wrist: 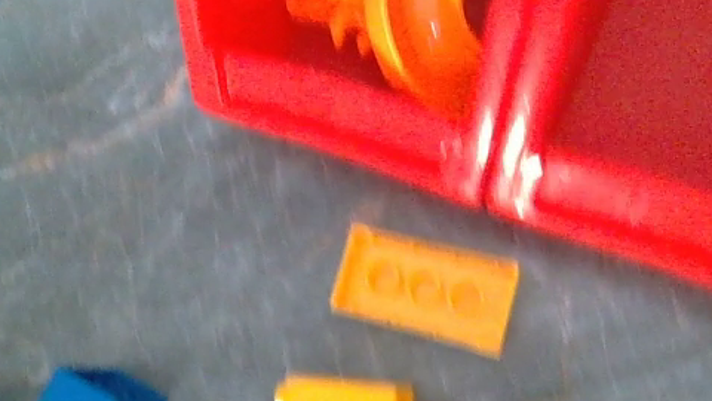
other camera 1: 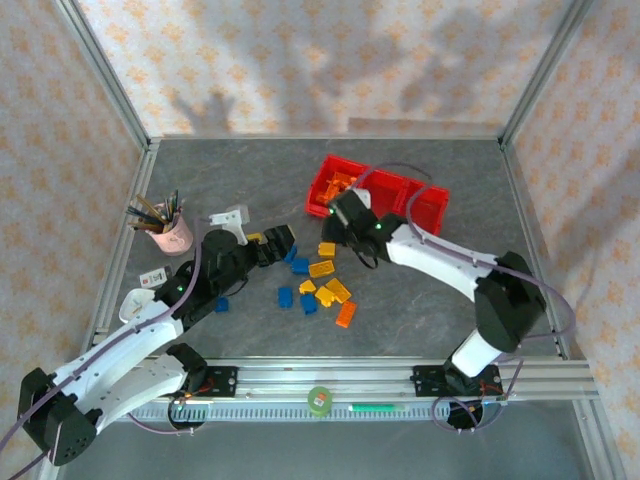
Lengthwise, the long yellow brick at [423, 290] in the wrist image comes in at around 2.5 inches.
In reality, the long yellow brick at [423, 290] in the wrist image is 1.3 inches wide.
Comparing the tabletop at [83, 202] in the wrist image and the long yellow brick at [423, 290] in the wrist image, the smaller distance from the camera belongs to the long yellow brick.
